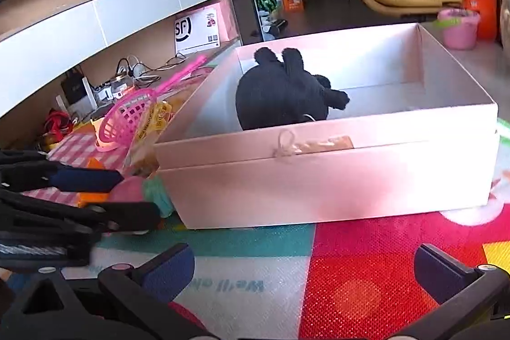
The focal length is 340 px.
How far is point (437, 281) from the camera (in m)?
0.11
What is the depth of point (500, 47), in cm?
74.2
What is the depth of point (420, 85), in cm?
33.1
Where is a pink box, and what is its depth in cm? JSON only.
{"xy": [420, 123], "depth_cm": 16.3}
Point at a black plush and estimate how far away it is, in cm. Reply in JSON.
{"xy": [276, 94], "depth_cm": 24.3}
